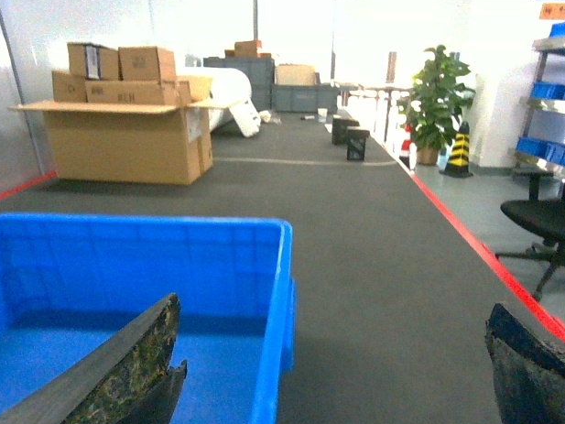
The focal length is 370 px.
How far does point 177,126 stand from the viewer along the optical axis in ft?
3.665

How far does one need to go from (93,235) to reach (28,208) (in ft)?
2.070

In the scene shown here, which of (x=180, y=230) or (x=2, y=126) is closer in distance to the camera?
(x=180, y=230)

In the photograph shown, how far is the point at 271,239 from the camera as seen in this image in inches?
19.26

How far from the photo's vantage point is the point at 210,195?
1.103 m

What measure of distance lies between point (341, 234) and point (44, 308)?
1.938 ft

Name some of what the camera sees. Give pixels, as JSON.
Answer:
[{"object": "yellow-and-black cone", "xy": [460, 146]}, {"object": "black office chair", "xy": [541, 223]}, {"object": "potted plant", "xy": [436, 95]}]

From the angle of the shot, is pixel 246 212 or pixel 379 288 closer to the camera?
pixel 379 288

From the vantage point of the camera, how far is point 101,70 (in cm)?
113.5

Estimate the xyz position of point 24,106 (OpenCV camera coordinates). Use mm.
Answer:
(-740, -302, 1075)

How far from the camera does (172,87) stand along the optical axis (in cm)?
117.1

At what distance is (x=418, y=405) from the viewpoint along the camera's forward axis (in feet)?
1.371

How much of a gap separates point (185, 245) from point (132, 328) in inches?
16.88

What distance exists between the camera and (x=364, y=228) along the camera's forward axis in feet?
2.936

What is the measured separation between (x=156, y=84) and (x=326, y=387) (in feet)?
3.241

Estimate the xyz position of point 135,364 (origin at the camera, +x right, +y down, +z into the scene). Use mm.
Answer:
(-31, 32, 77)

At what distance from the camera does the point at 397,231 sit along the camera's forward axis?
880 millimetres

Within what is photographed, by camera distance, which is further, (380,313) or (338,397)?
(380,313)
